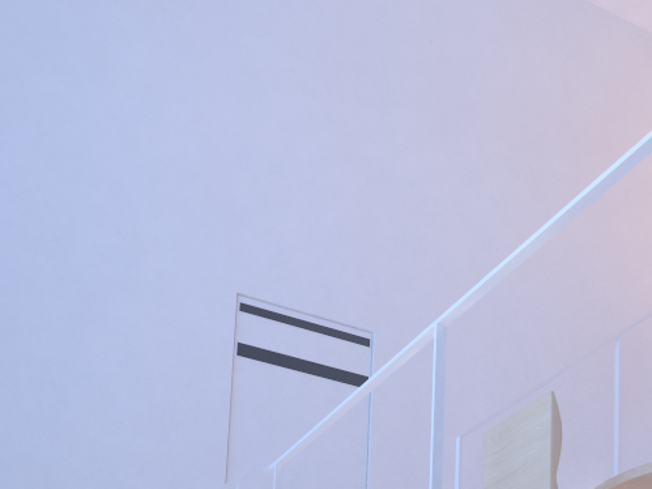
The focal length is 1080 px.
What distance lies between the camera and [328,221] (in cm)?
306

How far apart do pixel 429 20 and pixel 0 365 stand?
165 centimetres

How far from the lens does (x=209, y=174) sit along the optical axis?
2.97 metres

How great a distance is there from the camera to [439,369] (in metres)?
1.64

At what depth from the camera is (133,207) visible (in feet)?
9.30

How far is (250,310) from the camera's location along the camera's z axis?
284 centimetres

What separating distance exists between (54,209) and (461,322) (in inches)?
42.5

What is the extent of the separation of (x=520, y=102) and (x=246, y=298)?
1.15 m

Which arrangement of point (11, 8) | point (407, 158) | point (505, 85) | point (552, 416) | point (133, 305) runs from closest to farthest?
point (552, 416) < point (133, 305) < point (11, 8) < point (407, 158) < point (505, 85)

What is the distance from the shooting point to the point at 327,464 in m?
2.73

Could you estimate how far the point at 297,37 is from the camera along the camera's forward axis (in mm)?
3277

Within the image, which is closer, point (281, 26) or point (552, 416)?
point (552, 416)

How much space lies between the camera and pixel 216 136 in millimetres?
3026

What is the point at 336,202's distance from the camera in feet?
10.2

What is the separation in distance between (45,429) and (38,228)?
47 centimetres

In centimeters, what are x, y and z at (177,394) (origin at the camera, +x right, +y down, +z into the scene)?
(-36, 33, 265)

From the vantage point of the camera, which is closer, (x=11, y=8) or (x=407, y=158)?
(x=11, y=8)

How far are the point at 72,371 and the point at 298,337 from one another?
1.93 ft

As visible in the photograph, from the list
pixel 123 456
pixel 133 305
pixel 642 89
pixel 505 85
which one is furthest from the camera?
pixel 642 89

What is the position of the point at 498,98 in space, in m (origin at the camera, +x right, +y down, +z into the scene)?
(0.50, -0.39, 3.51)

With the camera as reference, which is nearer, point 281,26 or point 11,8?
point 11,8

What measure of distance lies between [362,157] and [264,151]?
28 centimetres

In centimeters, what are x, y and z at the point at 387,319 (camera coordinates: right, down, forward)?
(16, 18, 300)
